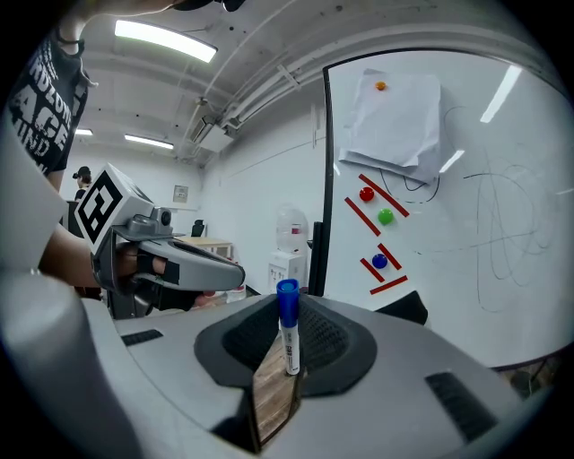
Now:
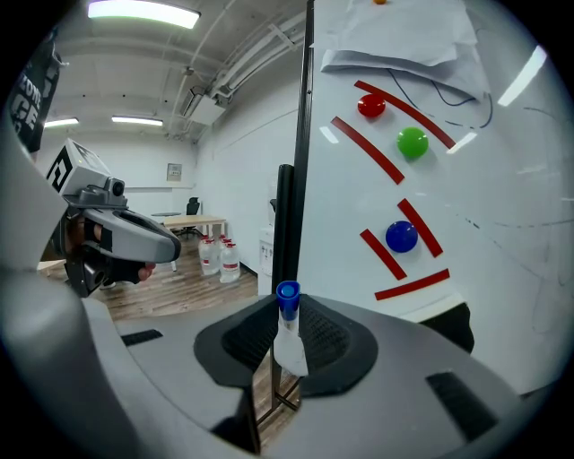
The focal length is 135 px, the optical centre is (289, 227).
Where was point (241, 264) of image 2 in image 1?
[247, 286]
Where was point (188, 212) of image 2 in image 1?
[193, 234]
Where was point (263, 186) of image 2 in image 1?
[270, 214]
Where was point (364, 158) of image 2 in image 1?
[361, 222]
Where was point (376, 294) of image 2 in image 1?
[370, 291]
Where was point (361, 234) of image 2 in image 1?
[360, 260]
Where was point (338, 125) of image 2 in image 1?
[348, 202]
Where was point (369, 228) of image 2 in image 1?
[364, 257]
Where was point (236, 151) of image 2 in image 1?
[243, 180]
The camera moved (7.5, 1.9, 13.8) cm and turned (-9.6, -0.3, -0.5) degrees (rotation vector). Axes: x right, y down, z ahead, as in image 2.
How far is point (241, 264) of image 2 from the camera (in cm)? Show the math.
Match in image 1: (247, 286)
Lens distortion: small
With the camera's turn undone = (247, 286) rotated by (9.6, 0.3, 0.5) degrees = (250, 260)
Disparity in x = 250 − 241 = 9 px, too small to triangulate
Depth by eye ≈ 214.0 cm
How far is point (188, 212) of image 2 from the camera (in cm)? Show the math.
Match in image 1: (193, 234)
Lens distortion: too large to triangulate
Depth by eye ≈ 303.0 cm
